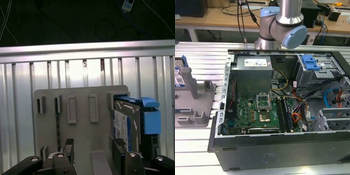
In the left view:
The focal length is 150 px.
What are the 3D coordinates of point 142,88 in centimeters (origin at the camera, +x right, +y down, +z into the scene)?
(12.5, 0.1, 33.3)

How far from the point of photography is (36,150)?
31.9cm

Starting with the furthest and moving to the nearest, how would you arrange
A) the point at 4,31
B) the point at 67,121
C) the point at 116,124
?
the point at 4,31
the point at 67,121
the point at 116,124

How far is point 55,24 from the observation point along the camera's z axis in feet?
3.777

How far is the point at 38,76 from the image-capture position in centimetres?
32.2

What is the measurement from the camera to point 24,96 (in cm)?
32.0

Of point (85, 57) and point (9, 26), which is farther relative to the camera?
point (9, 26)

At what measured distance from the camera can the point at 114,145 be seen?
0.147 metres

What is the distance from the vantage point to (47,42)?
1151mm

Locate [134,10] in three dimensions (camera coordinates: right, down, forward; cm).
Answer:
(38.2, -62.1, 117.5)

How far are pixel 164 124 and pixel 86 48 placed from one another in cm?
25.0

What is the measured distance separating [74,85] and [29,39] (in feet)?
3.297

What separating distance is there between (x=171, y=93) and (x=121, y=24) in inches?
38.89

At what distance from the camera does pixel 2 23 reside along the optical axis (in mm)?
1136

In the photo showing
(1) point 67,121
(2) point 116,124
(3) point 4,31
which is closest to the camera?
(2) point 116,124

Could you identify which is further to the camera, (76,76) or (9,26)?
(9,26)

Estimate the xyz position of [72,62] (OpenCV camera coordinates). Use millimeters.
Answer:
(-34, -57, 326)

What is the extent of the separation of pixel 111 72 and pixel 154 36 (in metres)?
1.059

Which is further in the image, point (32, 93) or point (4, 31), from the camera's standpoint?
point (4, 31)

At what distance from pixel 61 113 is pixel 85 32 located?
98.1 cm

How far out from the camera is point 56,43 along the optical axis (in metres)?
1.155

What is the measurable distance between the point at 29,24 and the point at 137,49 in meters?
1.079

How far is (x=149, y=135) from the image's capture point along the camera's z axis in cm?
17.3
